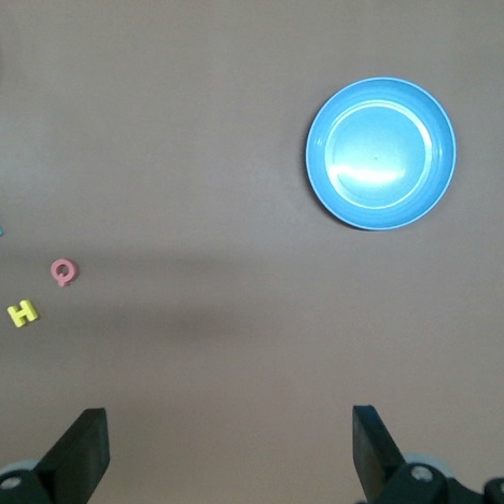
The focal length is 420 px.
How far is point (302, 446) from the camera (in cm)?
61.3
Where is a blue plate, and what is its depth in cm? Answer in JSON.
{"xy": [381, 135], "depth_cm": 56.0}
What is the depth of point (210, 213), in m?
0.58
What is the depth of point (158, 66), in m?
0.56
